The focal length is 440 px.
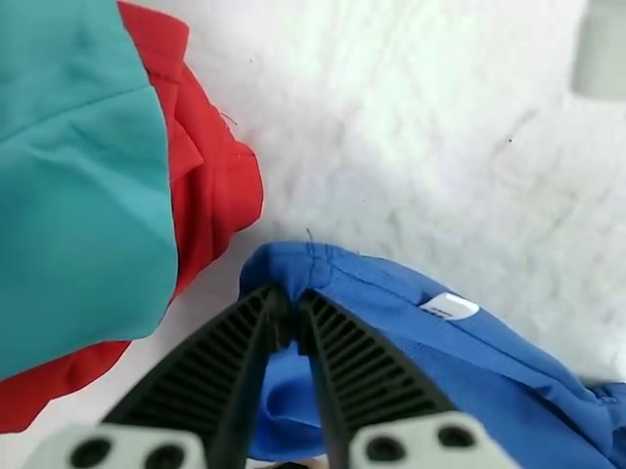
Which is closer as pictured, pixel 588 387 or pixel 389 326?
pixel 389 326

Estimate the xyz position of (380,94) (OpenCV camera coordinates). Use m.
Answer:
(0.027, -0.056, 0.176)

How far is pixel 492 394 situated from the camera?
0.216m

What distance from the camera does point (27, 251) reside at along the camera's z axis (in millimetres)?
126

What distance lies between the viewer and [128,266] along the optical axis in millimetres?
151

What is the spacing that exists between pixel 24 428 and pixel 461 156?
0.715ft

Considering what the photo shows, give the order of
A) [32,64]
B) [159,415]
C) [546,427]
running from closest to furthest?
[159,415] → [32,64] → [546,427]

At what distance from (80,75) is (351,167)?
108 mm

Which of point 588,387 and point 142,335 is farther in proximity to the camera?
point 588,387

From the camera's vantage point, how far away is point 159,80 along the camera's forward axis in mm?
134

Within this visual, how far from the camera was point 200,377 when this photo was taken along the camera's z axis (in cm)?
9.4

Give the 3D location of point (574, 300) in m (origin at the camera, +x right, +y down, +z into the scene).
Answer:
(0.131, 0.033, 0.223)

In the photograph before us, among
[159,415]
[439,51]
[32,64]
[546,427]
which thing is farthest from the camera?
[546,427]

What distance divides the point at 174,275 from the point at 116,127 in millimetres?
64

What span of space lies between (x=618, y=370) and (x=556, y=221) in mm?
110

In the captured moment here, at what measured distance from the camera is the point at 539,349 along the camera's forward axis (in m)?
0.217

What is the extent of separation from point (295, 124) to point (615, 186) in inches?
5.62

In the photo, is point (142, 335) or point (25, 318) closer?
point (25, 318)

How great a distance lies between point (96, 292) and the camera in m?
0.145

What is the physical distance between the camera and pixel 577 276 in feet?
0.708

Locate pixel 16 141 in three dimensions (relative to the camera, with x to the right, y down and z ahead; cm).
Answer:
(-7.6, -2.4, 11.4)

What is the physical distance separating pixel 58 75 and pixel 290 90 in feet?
0.279

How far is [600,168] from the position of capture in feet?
0.626
